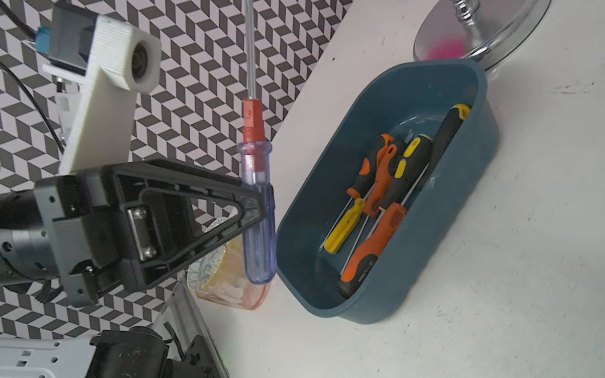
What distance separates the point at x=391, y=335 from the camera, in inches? 11.1 in
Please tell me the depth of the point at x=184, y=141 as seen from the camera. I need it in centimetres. 62.3 cm
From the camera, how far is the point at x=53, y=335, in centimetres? 56.3 cm
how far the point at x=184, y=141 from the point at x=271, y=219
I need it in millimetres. 480 mm
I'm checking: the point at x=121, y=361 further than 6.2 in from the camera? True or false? true
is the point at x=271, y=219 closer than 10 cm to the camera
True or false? false
